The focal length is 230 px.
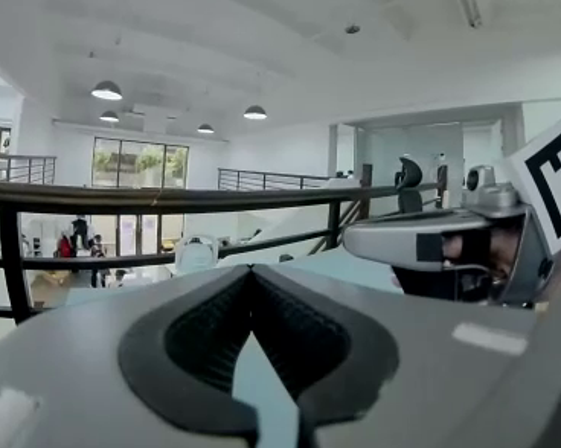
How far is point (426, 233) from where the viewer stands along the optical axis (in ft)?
0.45

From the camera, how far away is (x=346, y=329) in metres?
0.07

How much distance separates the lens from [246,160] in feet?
19.34

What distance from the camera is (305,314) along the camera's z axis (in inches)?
3.36

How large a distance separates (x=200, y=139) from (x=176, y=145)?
70.4 cm

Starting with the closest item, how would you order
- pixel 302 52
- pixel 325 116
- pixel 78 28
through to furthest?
pixel 78 28
pixel 302 52
pixel 325 116

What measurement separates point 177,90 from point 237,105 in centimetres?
167.0

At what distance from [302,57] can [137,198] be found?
472.8 centimetres

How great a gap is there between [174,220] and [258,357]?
21.915ft

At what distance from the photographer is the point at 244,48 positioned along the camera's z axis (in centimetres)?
347.5

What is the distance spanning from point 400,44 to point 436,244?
15.410ft

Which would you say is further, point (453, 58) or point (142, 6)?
point (453, 58)

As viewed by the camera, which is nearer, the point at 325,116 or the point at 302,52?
the point at 302,52

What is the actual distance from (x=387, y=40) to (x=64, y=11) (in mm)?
5668

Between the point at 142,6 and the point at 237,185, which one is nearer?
the point at 142,6

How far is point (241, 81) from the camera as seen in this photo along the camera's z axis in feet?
15.59

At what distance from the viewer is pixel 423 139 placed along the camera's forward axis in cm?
434.6

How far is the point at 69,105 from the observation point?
3.71 metres

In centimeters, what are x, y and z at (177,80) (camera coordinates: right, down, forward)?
(-230.7, -315.6, 415.0)

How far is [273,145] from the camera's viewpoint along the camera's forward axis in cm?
542.8

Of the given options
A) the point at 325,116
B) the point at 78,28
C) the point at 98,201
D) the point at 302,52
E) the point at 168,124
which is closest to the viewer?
the point at 98,201

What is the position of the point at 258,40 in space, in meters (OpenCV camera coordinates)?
(-0.324, -3.254, 3.256)

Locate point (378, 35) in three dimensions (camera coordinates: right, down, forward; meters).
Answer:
(1.893, -3.165, 3.085)
